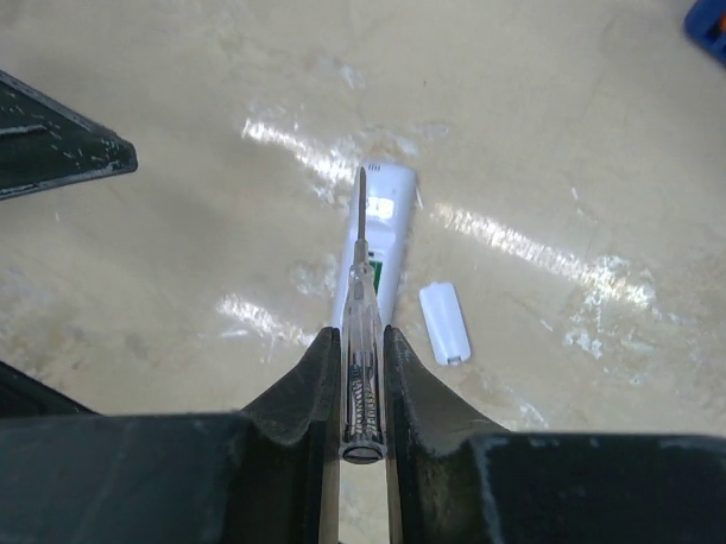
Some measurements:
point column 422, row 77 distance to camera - 35.9cm
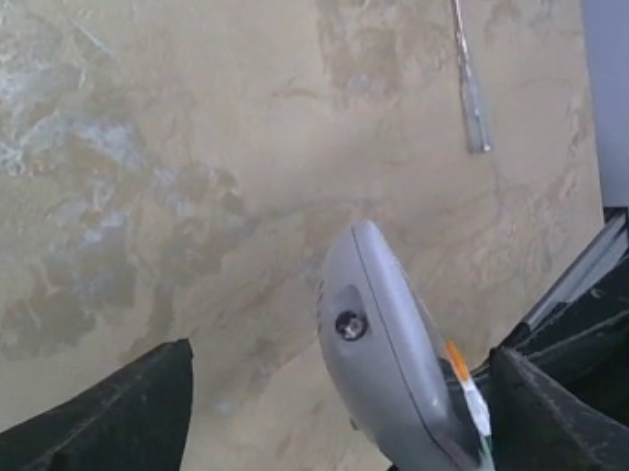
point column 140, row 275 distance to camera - 29.8cm
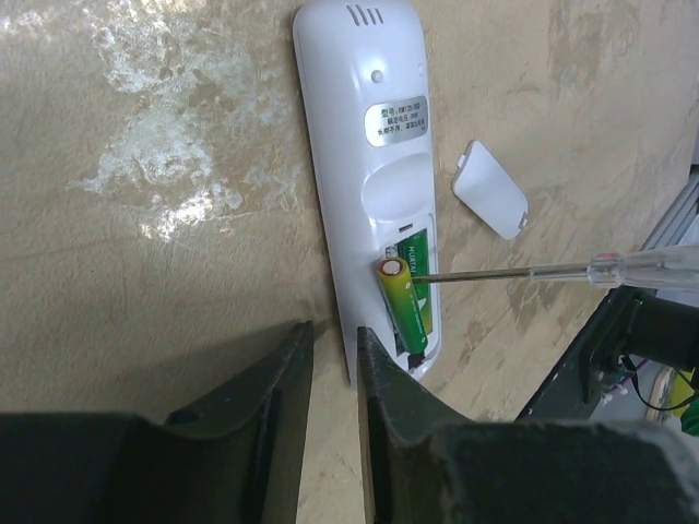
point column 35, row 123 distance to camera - 8.7cm
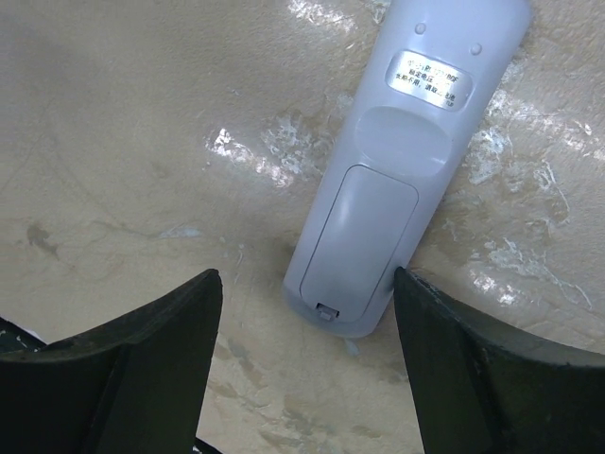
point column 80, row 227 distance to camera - 20.0cm
